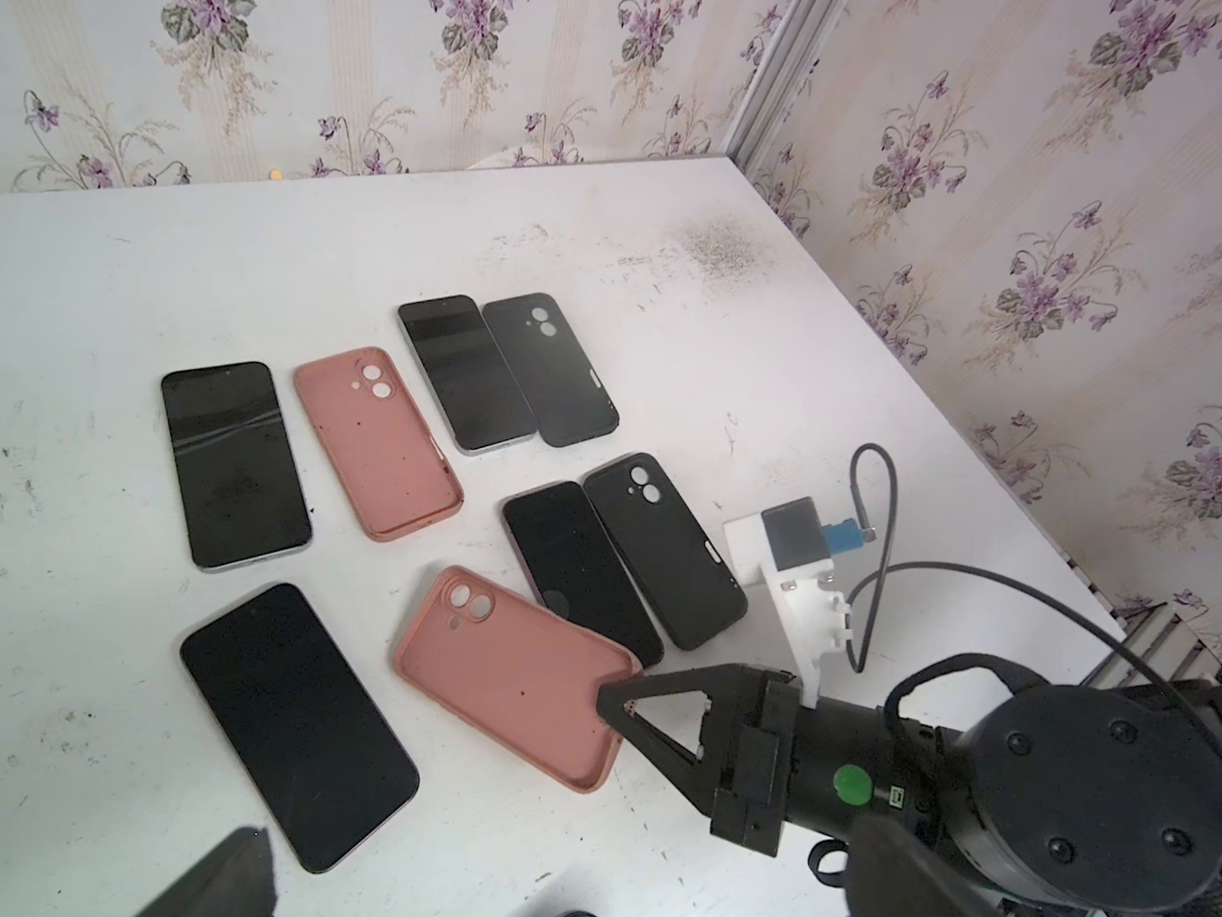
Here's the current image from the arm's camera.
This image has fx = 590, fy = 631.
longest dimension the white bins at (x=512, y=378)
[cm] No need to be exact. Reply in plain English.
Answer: This photo doesn't show any white bins.
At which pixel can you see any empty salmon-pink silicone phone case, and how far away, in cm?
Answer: (x=509, y=675), 37 centimeters
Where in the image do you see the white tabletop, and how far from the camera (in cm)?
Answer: (x=7, y=273), 42 centimeters
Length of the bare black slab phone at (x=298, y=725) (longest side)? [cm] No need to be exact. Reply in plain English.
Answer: From one end to the other, the bare black slab phone at (x=298, y=725) is roughly 15 centimeters.
